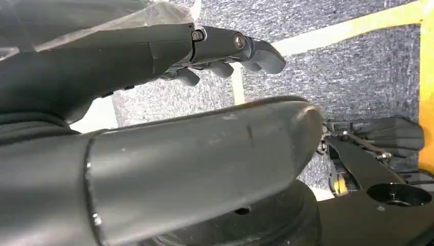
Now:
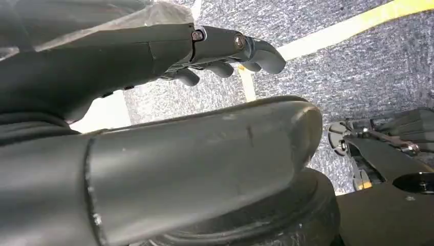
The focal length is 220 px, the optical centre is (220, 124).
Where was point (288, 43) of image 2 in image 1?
[280, 40]
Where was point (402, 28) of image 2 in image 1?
[388, 39]
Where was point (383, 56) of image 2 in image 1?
[368, 63]
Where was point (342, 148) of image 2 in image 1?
[322, 148]
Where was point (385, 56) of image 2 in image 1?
[370, 63]
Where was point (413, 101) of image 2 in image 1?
[390, 109]
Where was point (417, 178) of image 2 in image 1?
[388, 188]
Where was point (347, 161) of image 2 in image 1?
[325, 159]
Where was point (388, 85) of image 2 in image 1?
[369, 91]
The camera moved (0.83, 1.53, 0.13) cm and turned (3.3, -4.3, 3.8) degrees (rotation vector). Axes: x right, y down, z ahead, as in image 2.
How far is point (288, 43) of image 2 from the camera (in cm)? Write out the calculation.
Same point in image 1: (280, 40)
Lens distortion: small
With the camera's turn undone = (280, 40) rotated by (-3.3, 4.3, -3.8) degrees = (291, 48)
Parallax in y = 48 - 43 = 5 px, too small to triangulate
Depth ≈ 62.2 cm
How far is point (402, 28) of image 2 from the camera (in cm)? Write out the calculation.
Same point in image 1: (388, 39)
Lens distortion: small
With the camera's turn undone = (388, 39) rotated by (-3.3, 4.3, -3.8) degrees = (405, 37)
Parallax in y = 37 - 28 = 9 px, too small to triangulate
Depth ≈ 44.8 cm
